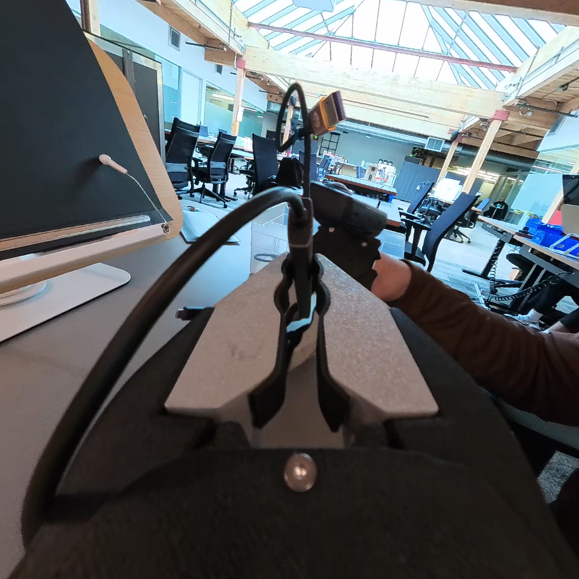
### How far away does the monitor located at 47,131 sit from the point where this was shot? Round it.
25 cm

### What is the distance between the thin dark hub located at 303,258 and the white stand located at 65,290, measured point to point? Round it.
35 cm

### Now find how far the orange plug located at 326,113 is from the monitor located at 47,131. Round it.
27 cm

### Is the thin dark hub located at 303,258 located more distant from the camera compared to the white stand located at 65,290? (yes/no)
No

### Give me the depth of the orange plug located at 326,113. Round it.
13 cm

